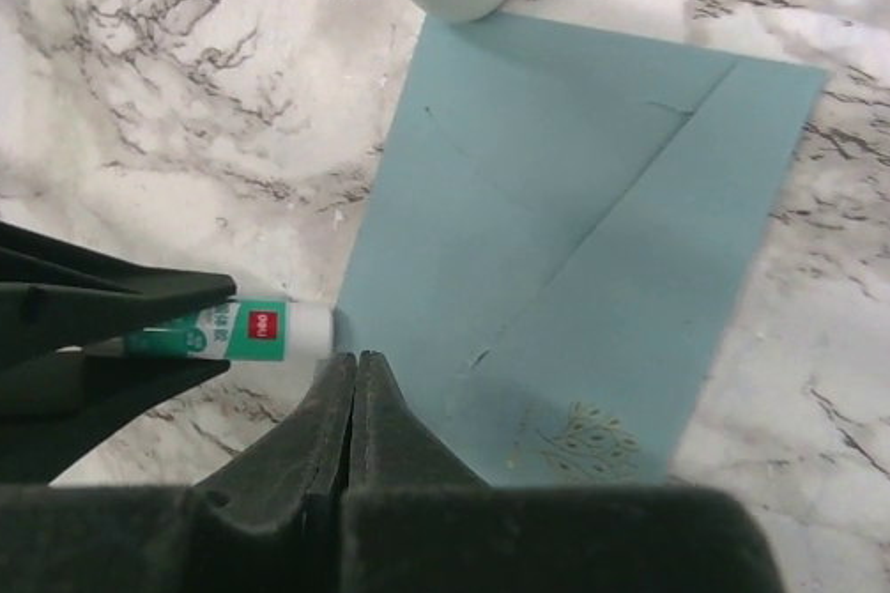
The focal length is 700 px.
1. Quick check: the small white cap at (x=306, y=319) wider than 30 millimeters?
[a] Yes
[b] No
b
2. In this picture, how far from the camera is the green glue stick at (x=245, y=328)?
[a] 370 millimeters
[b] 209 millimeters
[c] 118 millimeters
b
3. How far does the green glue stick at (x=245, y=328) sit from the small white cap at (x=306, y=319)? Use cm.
1.9 centimeters
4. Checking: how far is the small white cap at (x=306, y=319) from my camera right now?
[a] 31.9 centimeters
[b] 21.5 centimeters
b
